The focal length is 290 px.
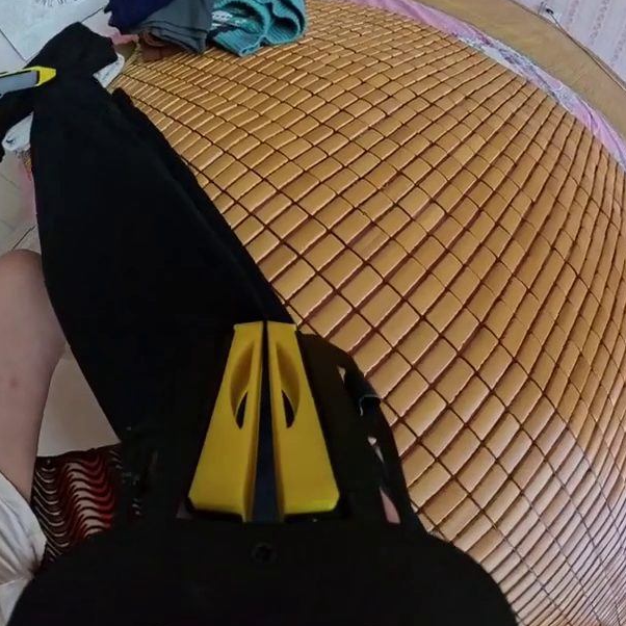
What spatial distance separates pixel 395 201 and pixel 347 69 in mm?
297

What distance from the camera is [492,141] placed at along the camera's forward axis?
36.6cm

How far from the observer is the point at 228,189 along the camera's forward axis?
32.0 centimetres

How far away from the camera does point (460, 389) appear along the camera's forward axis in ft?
0.86

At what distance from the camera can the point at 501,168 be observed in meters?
0.35

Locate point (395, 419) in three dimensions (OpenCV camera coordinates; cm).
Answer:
(7.8, 9.6, 25.5)

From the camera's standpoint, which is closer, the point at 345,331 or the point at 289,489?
the point at 289,489

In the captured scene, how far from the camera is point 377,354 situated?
0.27 m

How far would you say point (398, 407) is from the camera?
257 millimetres

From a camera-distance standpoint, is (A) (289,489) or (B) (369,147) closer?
(A) (289,489)

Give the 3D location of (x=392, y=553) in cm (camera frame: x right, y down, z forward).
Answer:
(1.7, 4.5, 4.3)

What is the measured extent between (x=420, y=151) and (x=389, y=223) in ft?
0.45

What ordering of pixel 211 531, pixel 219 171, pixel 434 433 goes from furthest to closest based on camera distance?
pixel 219 171 > pixel 434 433 > pixel 211 531

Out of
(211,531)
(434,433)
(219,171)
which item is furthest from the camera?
(219,171)

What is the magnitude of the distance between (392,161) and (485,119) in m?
0.23

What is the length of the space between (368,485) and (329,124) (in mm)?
420

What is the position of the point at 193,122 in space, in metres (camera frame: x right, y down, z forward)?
(-0.166, -0.288, 0.359)

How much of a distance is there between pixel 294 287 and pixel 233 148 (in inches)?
8.39

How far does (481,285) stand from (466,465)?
0.604 feet

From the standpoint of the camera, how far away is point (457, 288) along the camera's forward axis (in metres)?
0.29

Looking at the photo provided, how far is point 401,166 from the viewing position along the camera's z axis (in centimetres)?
33.5

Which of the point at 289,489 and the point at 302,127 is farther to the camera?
the point at 302,127

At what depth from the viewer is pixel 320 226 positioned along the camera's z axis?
0.30m
